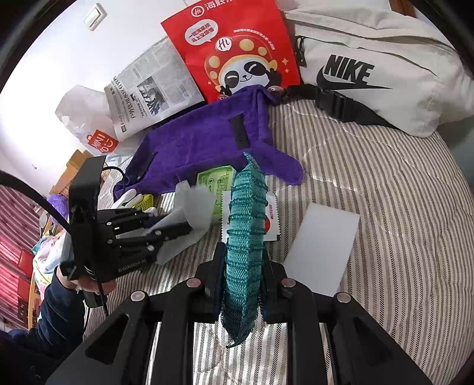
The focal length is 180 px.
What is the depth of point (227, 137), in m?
0.317
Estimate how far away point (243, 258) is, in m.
0.072
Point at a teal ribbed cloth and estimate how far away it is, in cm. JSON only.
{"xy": [247, 203], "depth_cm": 7.6}
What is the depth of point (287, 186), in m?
0.218
